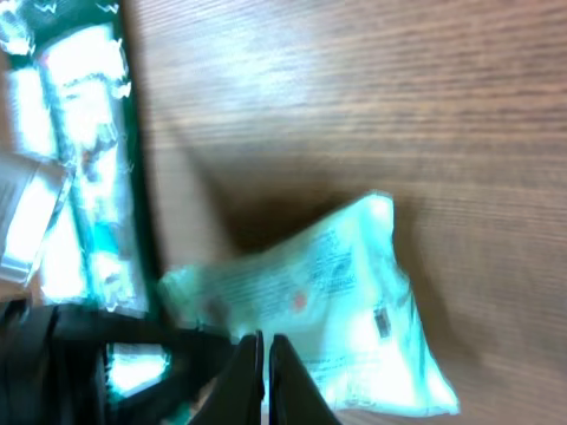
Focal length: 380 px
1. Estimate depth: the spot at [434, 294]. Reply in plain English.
The spot at [434, 294] sits about 6.1 inches away.
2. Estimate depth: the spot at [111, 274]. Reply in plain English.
The spot at [111, 274] sits about 9.7 inches away.
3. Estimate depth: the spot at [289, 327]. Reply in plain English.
The spot at [289, 327] sits about 6.4 inches away.
